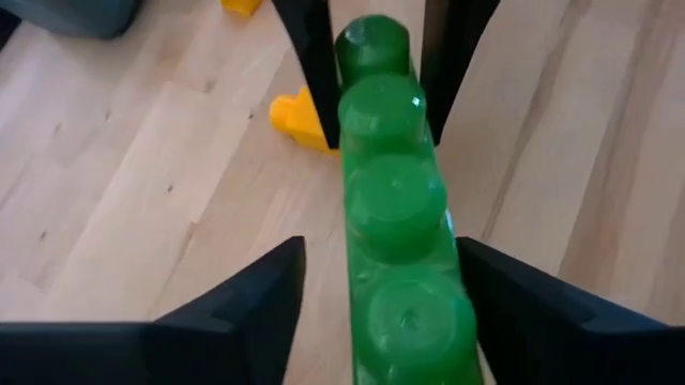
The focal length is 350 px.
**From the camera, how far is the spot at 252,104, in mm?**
It's 275 mm away.

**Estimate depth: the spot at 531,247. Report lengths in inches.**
Around 8.3 in.

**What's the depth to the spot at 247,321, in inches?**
2.4 in or so.

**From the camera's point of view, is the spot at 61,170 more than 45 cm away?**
No

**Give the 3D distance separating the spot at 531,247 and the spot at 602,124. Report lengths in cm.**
Approximately 9.4 cm.

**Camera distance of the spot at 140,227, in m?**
Approximately 0.266 m.

